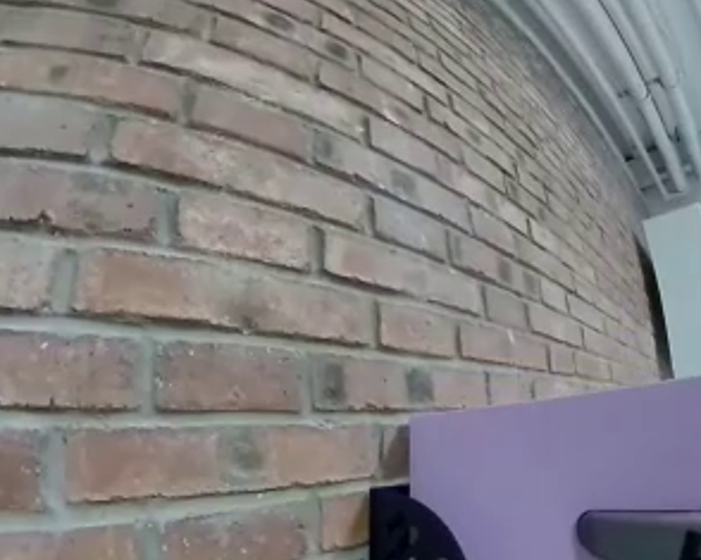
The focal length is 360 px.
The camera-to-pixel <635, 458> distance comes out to 14.7 cm.
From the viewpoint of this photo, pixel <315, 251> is 32.5 cm away.
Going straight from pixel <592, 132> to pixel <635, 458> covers 185.1 cm.
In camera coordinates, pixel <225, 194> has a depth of 29.3 cm.
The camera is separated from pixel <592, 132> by 151.6 cm.
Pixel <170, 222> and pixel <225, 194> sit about 5.3 cm from each other.
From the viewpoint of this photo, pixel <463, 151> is 56.5 cm away.
